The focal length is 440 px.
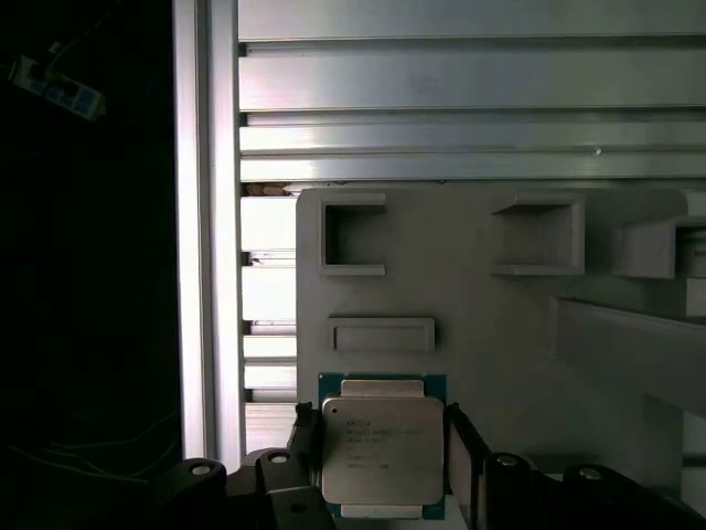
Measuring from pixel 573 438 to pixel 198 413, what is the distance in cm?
21.5

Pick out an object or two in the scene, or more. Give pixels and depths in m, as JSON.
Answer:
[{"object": "cpu", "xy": [381, 446], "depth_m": 0.151}, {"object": "grey fixture plate", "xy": [496, 353], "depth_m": 0.243}]

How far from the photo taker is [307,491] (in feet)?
0.302

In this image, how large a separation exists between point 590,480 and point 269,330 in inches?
7.32

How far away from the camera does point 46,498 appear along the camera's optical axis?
3.662 feet

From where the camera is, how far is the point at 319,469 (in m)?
0.150

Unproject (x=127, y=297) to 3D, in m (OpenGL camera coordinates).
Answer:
(-0.551, -0.059, -1.072)

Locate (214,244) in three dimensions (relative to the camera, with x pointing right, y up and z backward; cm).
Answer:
(-7.9, 1.7, -25.3)

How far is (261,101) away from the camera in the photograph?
0.818 ft

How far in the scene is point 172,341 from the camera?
1079 mm

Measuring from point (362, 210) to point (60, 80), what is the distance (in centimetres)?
116.8

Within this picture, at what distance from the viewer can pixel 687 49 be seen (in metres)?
0.242

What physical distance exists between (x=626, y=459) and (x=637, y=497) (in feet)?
0.619

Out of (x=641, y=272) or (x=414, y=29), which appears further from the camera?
(x=414, y=29)

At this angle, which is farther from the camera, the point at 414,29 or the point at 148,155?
the point at 148,155

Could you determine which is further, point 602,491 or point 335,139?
point 335,139

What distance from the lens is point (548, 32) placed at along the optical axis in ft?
0.798

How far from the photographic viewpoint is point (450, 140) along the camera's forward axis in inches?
9.75
